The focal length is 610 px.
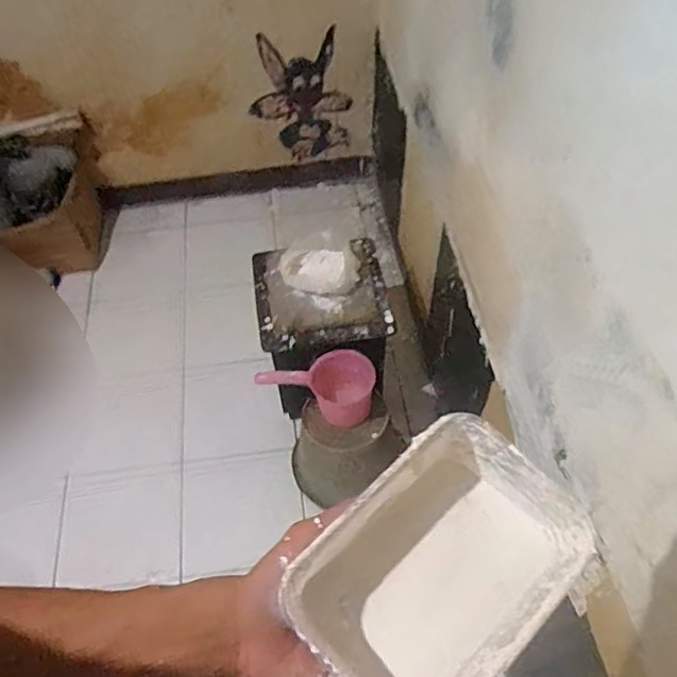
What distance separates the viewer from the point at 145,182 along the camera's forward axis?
1958 mm

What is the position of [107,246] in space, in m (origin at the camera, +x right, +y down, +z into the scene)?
(-0.719, -0.286, 1.893)

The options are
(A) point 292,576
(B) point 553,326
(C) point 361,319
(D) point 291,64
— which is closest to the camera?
(A) point 292,576

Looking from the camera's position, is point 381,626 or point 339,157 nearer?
point 381,626

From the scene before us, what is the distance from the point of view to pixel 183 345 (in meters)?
1.752

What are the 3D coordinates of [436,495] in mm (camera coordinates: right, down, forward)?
(68, 109, 416)

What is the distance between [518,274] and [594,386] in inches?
10.21

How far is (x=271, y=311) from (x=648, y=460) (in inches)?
33.88

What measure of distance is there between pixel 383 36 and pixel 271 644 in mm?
1769

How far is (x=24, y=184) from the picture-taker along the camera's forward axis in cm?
175.0

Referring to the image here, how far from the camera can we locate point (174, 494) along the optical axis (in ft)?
4.948

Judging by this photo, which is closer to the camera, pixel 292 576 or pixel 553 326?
pixel 292 576

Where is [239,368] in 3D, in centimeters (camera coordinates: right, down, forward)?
(-28.3, 8.6, 172.6)

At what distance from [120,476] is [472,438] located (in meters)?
1.314

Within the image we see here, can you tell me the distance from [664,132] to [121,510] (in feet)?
4.467

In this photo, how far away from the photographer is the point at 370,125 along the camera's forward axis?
198.2 cm

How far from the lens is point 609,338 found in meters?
0.696

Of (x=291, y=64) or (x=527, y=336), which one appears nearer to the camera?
(x=527, y=336)

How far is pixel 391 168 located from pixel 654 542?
64.99 inches

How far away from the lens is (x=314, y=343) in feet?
4.260

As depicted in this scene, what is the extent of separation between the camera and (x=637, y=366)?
0.643 metres

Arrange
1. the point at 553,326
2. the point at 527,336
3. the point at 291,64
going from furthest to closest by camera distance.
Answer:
the point at 291,64 > the point at 527,336 > the point at 553,326

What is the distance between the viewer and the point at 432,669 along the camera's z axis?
1.125ft
